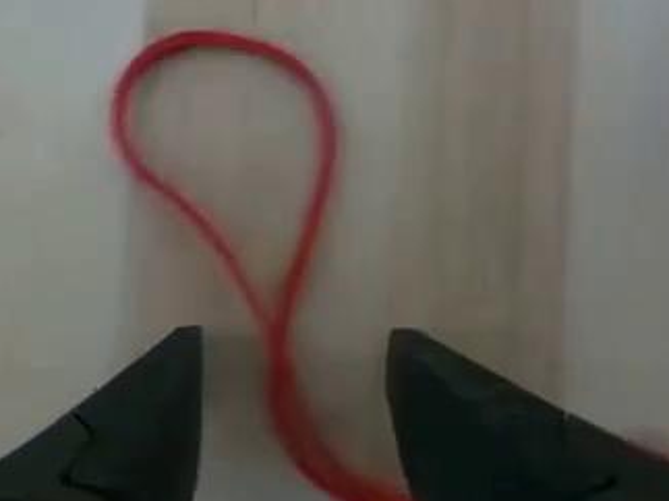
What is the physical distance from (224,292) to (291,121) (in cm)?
3.0

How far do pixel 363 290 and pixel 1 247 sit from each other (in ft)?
0.19

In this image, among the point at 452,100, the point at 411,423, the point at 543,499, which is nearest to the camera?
the point at 543,499

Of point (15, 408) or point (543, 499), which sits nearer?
point (543, 499)

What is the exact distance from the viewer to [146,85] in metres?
0.10

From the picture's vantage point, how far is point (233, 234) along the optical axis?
10.6cm

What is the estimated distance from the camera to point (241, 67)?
0.10 m

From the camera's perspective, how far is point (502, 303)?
12.0cm

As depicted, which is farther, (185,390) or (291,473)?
(291,473)

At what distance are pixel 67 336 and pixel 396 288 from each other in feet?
0.18

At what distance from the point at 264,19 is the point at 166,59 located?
1.7cm

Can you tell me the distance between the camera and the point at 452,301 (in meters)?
0.12

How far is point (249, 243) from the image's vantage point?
0.349 ft

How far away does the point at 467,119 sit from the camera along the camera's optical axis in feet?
0.38

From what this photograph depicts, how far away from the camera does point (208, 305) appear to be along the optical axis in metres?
0.10

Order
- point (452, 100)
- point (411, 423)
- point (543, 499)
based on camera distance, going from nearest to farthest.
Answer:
point (543, 499) → point (411, 423) → point (452, 100)

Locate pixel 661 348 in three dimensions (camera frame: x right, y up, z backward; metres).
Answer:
(0.057, -0.017, -0.129)

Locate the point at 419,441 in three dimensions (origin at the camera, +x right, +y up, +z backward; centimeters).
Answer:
(1.1, -2.6, -9.3)

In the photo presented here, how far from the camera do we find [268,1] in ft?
0.35

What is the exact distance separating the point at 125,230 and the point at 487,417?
0.06m

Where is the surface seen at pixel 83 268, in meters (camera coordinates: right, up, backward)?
(-0.039, -0.003, -0.099)

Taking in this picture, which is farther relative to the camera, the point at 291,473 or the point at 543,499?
the point at 291,473

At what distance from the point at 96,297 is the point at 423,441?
0.171ft
